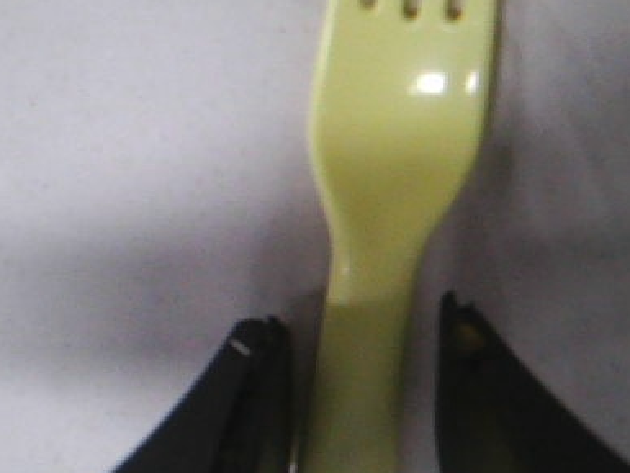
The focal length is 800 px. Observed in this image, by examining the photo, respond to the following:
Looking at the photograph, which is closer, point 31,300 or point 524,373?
point 524,373

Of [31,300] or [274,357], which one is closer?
[274,357]

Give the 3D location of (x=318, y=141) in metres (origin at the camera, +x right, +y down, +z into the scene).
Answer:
(0.000, -0.013, 0.109)

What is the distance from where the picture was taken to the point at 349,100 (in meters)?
0.107

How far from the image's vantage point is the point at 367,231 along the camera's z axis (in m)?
0.111

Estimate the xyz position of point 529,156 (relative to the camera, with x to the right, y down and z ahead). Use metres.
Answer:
(0.029, -0.011, 0.109)

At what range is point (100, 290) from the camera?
0.418ft

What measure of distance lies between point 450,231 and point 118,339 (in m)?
0.055

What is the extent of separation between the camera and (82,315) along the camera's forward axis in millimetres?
129

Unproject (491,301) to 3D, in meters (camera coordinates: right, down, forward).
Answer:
(0.025, 0.009, 0.116)

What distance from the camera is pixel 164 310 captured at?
128 millimetres

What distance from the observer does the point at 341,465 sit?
0.118 metres

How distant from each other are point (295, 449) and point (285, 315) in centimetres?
1.9

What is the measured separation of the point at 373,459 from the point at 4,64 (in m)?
0.078

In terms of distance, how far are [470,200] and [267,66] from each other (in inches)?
1.38

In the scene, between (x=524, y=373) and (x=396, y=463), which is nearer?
(x=524, y=373)

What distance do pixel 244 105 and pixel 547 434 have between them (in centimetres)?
6.2

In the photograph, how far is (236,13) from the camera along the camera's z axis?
11.4cm

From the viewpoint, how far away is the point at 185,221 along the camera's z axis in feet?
0.405

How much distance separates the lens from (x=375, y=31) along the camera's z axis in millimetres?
104
